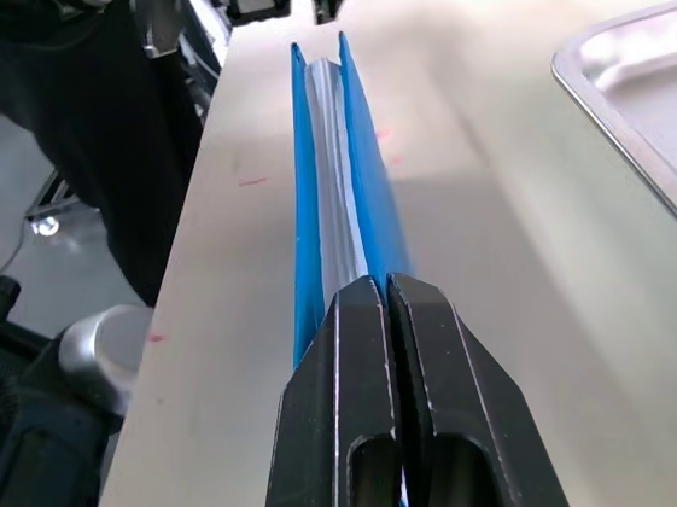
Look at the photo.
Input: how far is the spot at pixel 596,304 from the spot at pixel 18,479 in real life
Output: ~32.1 centimetres
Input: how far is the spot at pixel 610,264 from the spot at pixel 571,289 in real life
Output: ~1.9 centimetres
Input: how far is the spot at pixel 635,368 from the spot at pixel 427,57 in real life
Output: ~26.0 centimetres
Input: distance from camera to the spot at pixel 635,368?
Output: ~15.5 centimetres
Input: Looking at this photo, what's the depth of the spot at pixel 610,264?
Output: ~18.5 centimetres
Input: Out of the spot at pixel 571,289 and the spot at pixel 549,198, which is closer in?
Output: the spot at pixel 571,289
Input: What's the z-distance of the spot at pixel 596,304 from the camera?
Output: ~17.5 centimetres
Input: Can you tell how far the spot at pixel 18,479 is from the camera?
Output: ~27.3 centimetres
